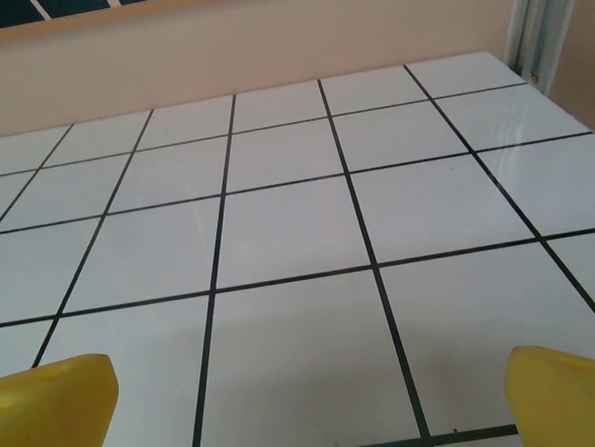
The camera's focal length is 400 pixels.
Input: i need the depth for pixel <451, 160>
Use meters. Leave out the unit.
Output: 0.308
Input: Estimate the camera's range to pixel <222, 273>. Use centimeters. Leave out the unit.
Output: 25.5
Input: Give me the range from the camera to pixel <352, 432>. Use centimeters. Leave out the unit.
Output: 17.1
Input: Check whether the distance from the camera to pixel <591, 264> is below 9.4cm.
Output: No.
